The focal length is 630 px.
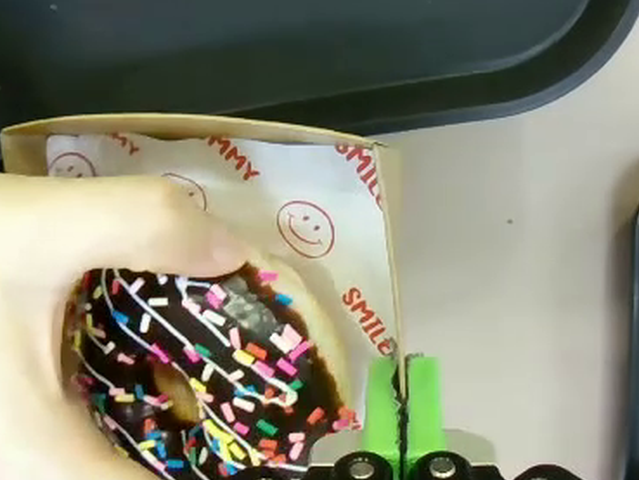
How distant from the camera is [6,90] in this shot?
34.8 centimetres

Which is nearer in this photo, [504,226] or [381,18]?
[381,18]

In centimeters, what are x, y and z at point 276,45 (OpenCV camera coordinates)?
(-2.4, -10.1, 31.7)

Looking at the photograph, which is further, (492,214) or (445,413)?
(445,413)

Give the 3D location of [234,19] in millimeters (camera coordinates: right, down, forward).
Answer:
(-46, -115, 316)

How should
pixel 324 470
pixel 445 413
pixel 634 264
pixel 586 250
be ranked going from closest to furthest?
pixel 324 470 → pixel 634 264 → pixel 586 250 → pixel 445 413

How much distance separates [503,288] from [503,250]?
23mm

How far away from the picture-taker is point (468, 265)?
34.2 cm

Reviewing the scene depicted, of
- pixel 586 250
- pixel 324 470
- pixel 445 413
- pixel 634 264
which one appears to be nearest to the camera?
pixel 324 470

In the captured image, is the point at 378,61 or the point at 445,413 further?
the point at 445,413

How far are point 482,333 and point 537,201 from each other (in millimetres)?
85

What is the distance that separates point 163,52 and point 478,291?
0.725 feet

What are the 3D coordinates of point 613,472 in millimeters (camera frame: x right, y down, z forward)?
(199, 162, 378)

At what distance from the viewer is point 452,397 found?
37.3 cm

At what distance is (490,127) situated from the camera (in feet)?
1.034

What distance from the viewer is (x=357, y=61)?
0.312 metres

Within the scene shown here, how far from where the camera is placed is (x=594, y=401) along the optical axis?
361mm

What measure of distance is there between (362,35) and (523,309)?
0.178 m

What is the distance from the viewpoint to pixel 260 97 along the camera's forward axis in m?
0.327

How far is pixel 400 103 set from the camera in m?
0.296

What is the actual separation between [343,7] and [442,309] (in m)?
0.176

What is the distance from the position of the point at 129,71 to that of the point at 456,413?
0.282 metres

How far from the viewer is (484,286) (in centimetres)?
34.5
